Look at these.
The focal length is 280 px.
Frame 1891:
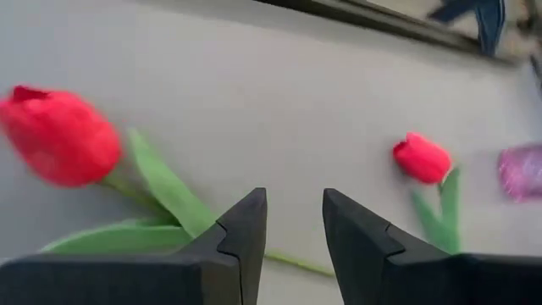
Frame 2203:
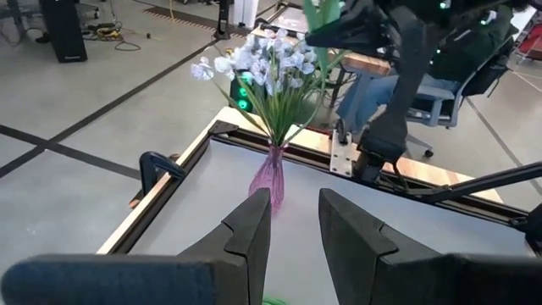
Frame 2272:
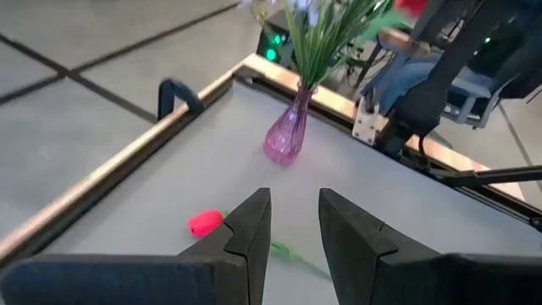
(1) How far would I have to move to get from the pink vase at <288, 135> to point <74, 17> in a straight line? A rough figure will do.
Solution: Estimated: 294 centimeters.
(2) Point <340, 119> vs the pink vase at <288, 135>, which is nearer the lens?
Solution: The pink vase at <288, 135> is in front.
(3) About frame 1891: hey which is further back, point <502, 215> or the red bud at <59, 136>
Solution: I'd go with point <502, 215>.
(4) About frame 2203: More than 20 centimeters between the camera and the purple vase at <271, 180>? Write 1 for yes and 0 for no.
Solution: 1
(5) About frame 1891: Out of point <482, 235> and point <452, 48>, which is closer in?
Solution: Looks like point <482, 235>.
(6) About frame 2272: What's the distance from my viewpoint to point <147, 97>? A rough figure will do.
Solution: 196 centimeters or so.
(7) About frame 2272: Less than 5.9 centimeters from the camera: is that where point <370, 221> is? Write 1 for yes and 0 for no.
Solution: 0
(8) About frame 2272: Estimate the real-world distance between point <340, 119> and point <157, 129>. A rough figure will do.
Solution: Just about 40 centimeters.
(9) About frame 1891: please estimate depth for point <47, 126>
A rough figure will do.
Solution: The camera is 10 centimeters from point <47, 126>.
